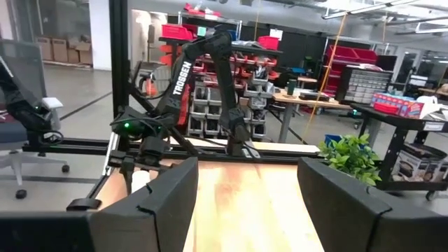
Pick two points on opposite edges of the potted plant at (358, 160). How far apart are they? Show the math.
Actual size ≈ 12.8 cm
Edge pixels: (329, 162), (378, 159)
Size in pixels = √((378 - 329)² + (162 - 159)²) = 49 px
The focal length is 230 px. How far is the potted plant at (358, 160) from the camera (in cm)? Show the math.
Depth = focal length × actual size / size in pixels = 230 × 12.8 / 49 = 60.1 cm
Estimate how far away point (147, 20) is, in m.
4.323
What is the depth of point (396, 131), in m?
1.816
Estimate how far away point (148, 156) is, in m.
0.555
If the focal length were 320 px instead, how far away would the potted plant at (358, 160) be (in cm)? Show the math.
Depth = focal length × actual size / size in pixels = 320 × 12.8 / 49 = 83.6 cm
